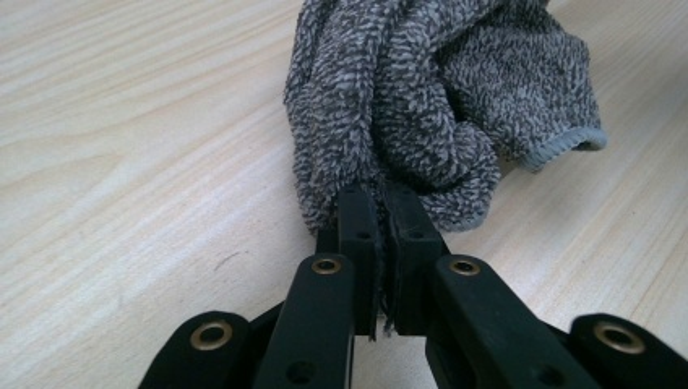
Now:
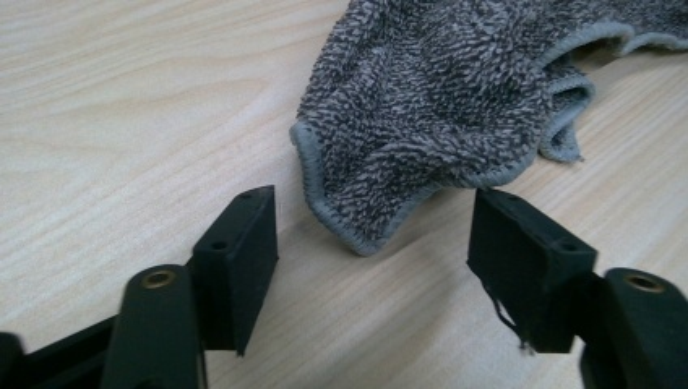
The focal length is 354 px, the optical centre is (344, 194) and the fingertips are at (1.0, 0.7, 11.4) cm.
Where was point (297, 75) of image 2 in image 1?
[156, 144]
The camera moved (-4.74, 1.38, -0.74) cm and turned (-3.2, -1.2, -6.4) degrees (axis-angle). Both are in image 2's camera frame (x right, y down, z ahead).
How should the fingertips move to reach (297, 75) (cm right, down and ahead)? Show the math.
Same point in image 1: (156, 144)
Lens distortion: small
Without the rotation = (156, 144) rotated by (3.2, 1.2, 6.4) degrees = (171, 104)
Shift in x = 171 - 297 = -126 px
Pixels from centre = 171 - 344 = -173 px
Depth = (focal length × move right - pixels from centre × move ahead) / shift = (354 × (-4.74) - (-173) × (-0.74)) / (-126) = (-1677.96 - 128.02) / (-126) = -1805.98 / (-126) = 14.3 cm
Right of the camera = (x - centre x) × depth / focal length = (297 - 344) × 14.3 / 354 = -1.9 cm
Down from the camera = (y - centre y) × depth / focal length = (75 - 194) × 14.3 / 354 = -4.8 cm
Offset = (right, down, depth) - fingertips = (-1.9, -4.8, 14.3) - (1.0, 0.7, 11.4) = (-2.9, -5.5, 2.9) cm
Between the fingers? no
